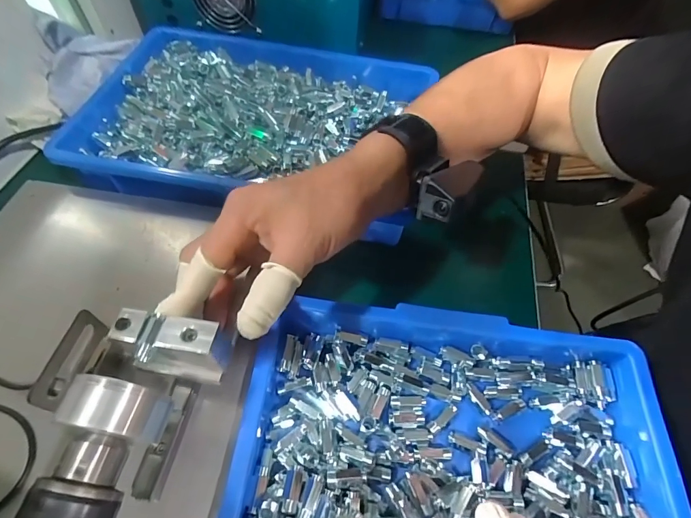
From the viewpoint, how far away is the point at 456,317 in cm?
30.5

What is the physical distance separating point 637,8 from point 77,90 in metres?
0.87

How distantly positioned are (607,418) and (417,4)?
24.96 inches

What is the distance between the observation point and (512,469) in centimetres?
27.6

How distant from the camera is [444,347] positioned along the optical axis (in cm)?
31.6

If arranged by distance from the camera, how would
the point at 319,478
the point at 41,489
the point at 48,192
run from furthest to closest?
the point at 48,192
the point at 319,478
the point at 41,489

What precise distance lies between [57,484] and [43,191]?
1.047 feet

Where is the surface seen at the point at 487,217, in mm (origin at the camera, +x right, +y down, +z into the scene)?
(157, -46, 425)

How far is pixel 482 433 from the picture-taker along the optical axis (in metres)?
0.29

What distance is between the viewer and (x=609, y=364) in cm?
30.6

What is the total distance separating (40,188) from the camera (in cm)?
38.4

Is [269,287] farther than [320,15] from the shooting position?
No

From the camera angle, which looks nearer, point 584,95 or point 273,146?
point 584,95

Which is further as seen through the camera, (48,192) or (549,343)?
(48,192)

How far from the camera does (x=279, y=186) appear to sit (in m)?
0.23

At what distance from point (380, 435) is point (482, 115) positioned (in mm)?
270

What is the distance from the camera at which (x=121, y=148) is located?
14.50 inches

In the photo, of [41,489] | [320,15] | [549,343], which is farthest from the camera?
[320,15]

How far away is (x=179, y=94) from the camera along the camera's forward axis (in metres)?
0.42

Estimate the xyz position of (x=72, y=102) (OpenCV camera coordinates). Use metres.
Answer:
(-0.311, -0.178, 0.439)

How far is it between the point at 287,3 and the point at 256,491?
0.53m

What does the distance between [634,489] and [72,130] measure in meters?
0.56

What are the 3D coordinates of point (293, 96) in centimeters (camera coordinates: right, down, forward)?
(-6.0, -18.8, 44.6)
